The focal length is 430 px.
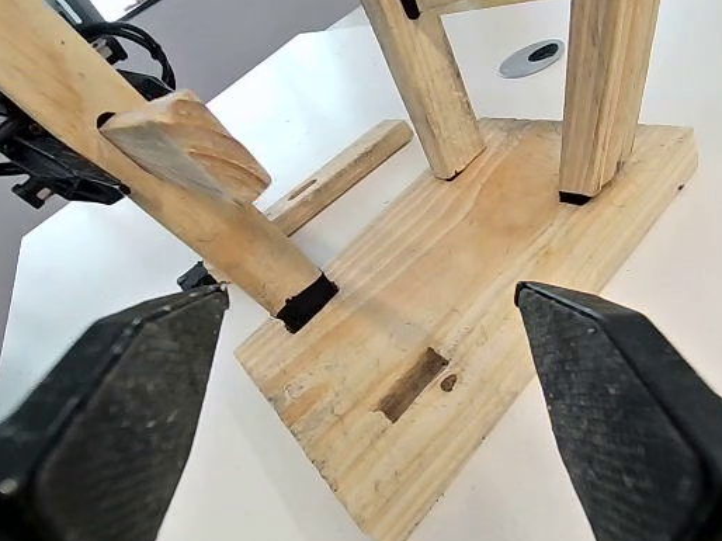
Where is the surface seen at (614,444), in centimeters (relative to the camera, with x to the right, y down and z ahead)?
(3.8, 2.6, 6.3)

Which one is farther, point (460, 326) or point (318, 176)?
point (318, 176)

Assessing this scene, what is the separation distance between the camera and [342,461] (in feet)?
0.553

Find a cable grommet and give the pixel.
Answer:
[533, 58]

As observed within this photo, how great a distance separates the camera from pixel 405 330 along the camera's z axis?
203mm

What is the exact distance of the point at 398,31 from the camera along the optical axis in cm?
22.6

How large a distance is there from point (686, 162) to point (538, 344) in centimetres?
18.1

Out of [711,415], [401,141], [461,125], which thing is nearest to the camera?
[711,415]

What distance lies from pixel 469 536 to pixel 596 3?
0.197m

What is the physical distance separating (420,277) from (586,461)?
15.5 centimetres

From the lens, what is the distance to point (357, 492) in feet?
0.514

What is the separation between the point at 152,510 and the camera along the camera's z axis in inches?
2.64

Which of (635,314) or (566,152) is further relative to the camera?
(566,152)

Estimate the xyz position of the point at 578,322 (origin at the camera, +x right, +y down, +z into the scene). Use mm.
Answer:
(38, 9, 74)

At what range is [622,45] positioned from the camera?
0.534 feet

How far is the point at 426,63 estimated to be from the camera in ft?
0.784

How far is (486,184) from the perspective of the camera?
0.834ft

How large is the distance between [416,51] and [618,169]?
12.0 cm
